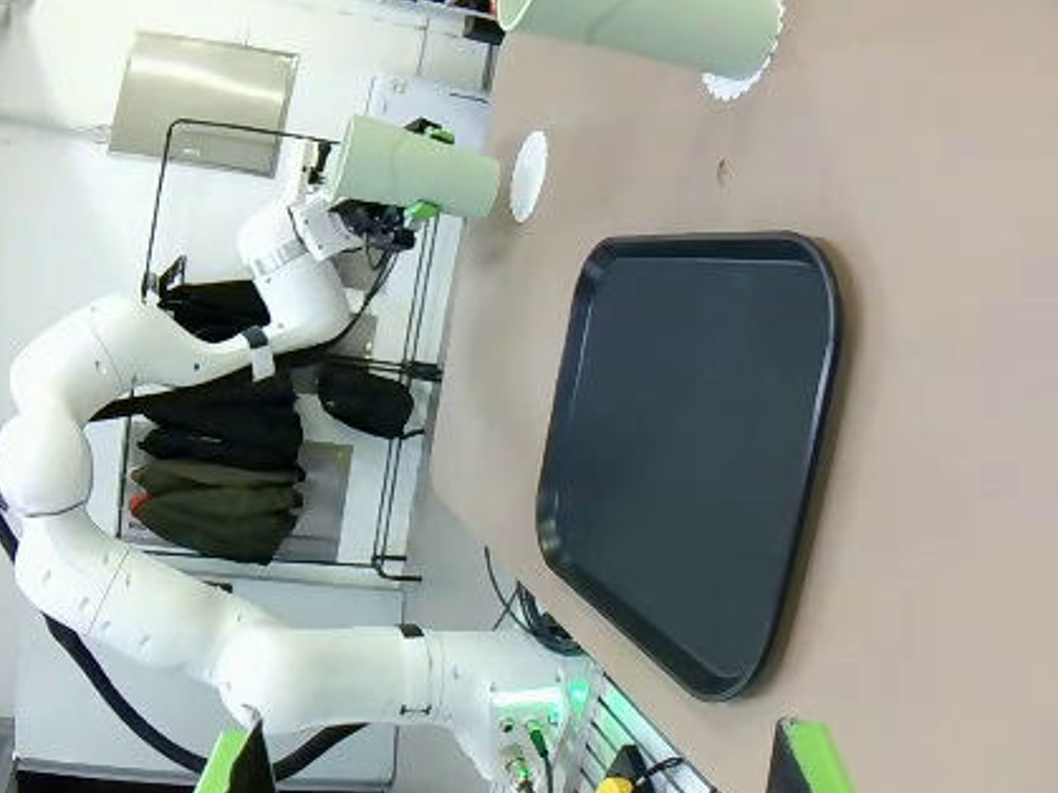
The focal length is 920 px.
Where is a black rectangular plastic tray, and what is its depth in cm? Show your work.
Position in the image: (700, 357)
Edges: (646, 652), (724, 235)
Apparent size = √((724 - 646)² + (652 - 235)²) = 424 px
True size ≈ 26.5 cm
Distance from the camera = focal length × true size / apparent size = 920 × 26.5 / 424 = 57.5 cm
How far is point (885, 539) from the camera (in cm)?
39.6
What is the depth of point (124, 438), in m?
3.996
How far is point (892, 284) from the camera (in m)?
0.402
